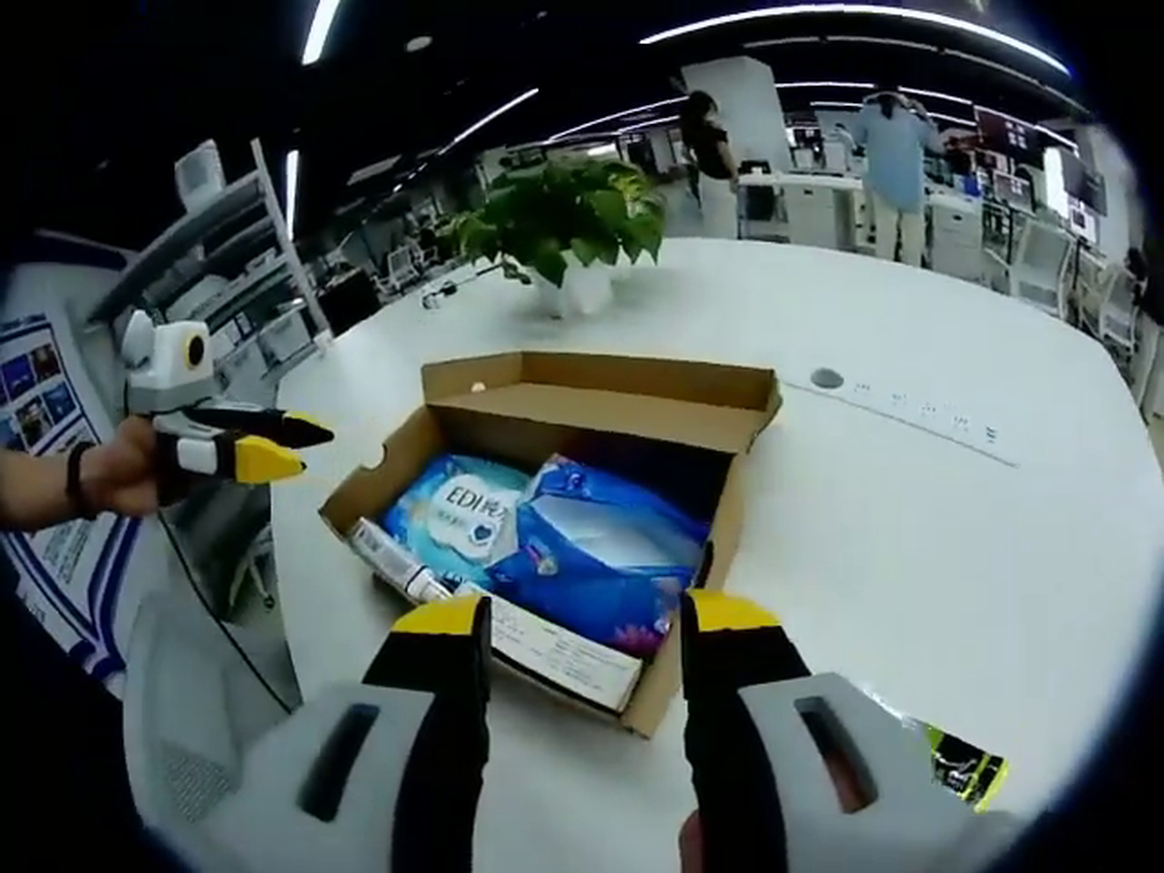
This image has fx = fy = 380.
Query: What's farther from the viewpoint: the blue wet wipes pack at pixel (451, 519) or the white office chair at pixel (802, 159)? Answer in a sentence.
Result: For the blue wet wipes pack at pixel (451, 519) versus the white office chair at pixel (802, 159), the deeper object is the white office chair.
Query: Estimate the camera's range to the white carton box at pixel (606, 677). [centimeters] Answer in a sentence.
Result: The distance from the camera to the white carton box at pixel (606, 677) is 14.8 cm.
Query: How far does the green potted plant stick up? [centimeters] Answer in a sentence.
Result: The green potted plant rises 25.5 cm from the table.
